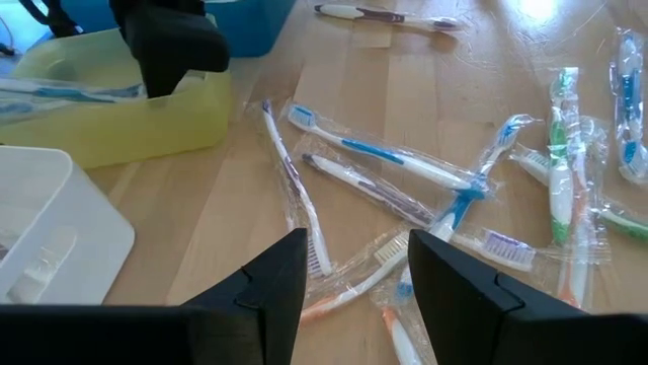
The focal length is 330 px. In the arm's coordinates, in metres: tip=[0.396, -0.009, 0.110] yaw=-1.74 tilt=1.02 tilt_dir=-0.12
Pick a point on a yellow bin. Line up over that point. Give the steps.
Yellow bin: at (108, 133)
Where the gripper would land: (360, 332)
Gap right in the picture ≈ -0.208 m
Gap up in the picture ≈ 0.159 m
Picture right, in the arm's axes = (cos(yaw), sin(yaw)) = (cos(-1.74), sin(-1.74)) = (-0.168, -0.986)
Picture up, in the arm's axes = (-sin(yaw), cos(yaw)) = (0.986, -0.168)
Move = gap right × picture right + gap up × picture up = -0.208 × (-0.168, -0.986) + 0.159 × (0.986, -0.168) = (0.192, 0.178) m
Target = tip + move = (0.396, -0.009) + (0.192, 0.178) = (0.588, 0.169) m
Distance to move = √(0.192² + 0.178²) = 0.262 m
Lined up to begin with (within 0.02 m)? 0.262 ≥ 0.02, so no
